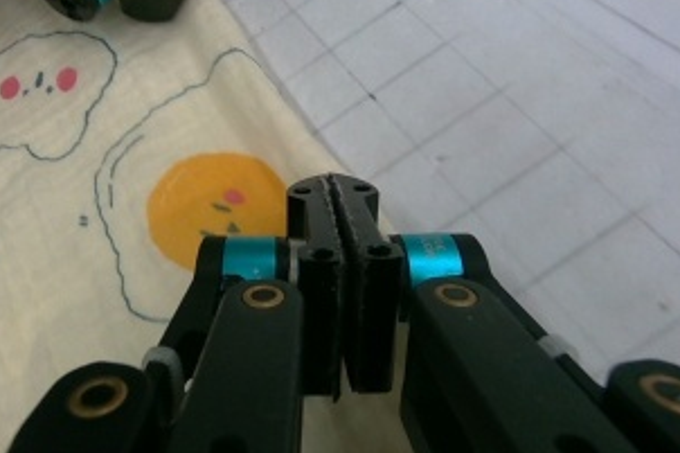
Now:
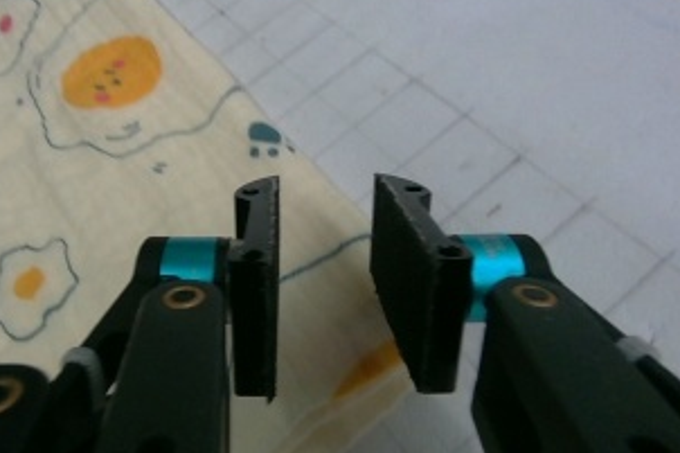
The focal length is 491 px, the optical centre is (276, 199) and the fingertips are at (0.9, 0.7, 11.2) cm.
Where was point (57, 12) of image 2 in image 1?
[141, 80]
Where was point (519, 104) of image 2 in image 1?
out of view
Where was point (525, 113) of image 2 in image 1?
out of view
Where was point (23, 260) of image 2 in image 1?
out of view
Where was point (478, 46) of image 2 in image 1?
out of view
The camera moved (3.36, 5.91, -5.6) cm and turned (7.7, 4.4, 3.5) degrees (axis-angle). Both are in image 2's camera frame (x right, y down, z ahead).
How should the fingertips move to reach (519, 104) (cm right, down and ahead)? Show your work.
Match in image 1: out of view, so can't triangulate
Depth by eye: about 13.5 cm
Right of the camera = (x - centre x) * depth / focal length = (519 - 276) * 13.5 / 491 = 6.7 cm
Down from the camera = (y - centre y) * depth / focal length = (104 - 199) * 13.5 / 491 = -2.6 cm
Offset = (right, down, depth) - fingertips = (6.7, -2.6, 13.5) - (0.9, 0.7, 11.2) = (5.8, -3.3, 2.3) cm
Between the fingers? no
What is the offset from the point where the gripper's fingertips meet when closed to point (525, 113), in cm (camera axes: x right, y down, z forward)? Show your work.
Match in image 1: out of view, so can't triangulate
Depth by eye: about 13.3 cm
Right of the camera = (x - centre x) * depth / focal length = (525 - 276) * 13.3 / 491 = 6.7 cm
Down from the camera = (y - centre y) * depth / focal length = (113 - 199) * 13.3 / 491 = -2.3 cm
Offset = (right, down, depth) - fingertips = (6.7, -2.3, 13.3) - (0.9, 0.7, 11.2) = (5.8, -3.0, 2.1) cm
Between the fingers? no
